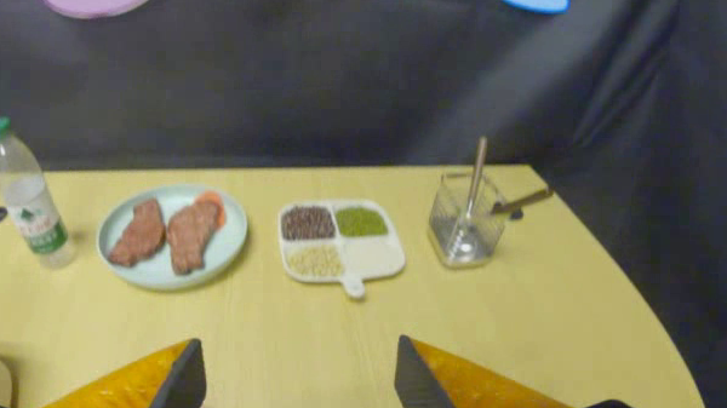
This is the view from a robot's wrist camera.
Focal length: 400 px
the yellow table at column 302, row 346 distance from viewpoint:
15.5 inches
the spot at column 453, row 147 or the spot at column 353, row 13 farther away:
the spot at column 453, row 147
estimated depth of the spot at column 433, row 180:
28.9 inches
